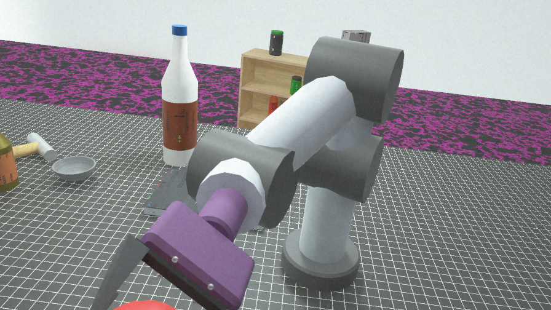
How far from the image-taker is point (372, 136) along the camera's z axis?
54.3 centimetres

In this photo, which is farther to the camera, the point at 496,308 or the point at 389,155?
the point at 389,155

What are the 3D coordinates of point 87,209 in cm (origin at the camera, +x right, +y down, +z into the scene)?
(-34.1, 9.9, 72.9)

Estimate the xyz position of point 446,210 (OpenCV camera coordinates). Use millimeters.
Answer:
(362, 118, 851)

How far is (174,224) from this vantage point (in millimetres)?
320

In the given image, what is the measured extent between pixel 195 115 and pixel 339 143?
447 millimetres

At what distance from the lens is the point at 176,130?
868 millimetres

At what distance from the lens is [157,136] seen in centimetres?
104.2

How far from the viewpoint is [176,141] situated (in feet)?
2.884

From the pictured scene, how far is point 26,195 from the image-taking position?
748 mm

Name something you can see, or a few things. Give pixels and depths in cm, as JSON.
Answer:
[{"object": "hammer", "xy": [35, 148], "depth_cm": 88.1}, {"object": "bottle", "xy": [179, 103], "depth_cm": 84.2}, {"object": "bowl", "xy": [74, 168], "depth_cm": 84.1}]

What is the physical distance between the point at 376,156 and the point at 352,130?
54 mm

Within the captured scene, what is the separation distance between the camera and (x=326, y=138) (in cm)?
48.7

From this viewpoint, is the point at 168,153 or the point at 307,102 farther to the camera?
the point at 168,153

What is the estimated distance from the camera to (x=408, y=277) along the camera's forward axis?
65.2cm

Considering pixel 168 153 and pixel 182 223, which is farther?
pixel 168 153

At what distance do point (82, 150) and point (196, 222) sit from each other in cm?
70.6

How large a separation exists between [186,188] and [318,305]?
354 millimetres
